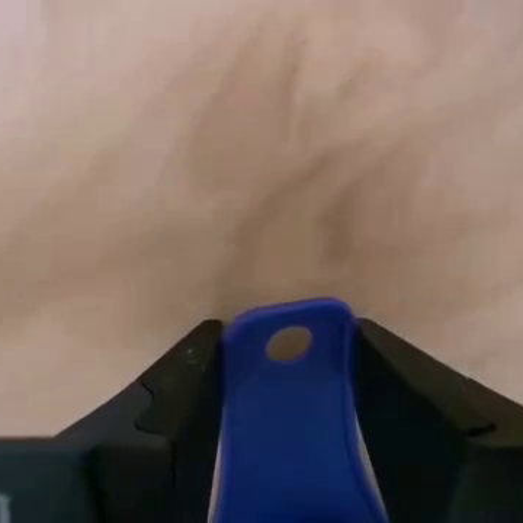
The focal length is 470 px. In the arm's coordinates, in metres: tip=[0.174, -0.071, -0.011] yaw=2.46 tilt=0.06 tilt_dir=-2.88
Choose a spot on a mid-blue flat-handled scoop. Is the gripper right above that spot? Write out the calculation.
Mid-blue flat-handled scoop: pixel (291, 477)
Going straight down, the gripper lands at: (282, 348)
Gap right in the image: about 0.003 m
Gap up in the image: about -0.034 m
Image right, in the arm's axes = (cos(yaw), sin(yaw)) = (cos(2.46), sin(2.46)) = (-0.777, 0.630)
Image up, in the arm's axes = (-sin(yaw), cos(yaw)) = (-0.630, -0.777)
Move = gap right * image right + gap up * image up = 0.003 * (-0.777, 0.630) + (-0.034) * (-0.630, -0.777) = (0.019, 0.028) m
New position = tip + move = (0.174, -0.071) + (0.019, 0.028) = (0.193, -0.043) m
Length of the move = sqrt(0.019^2 + 0.028^2) = 0.034 m
Lined up (within 0.02 m)? 0.034 >= 0.02, so no
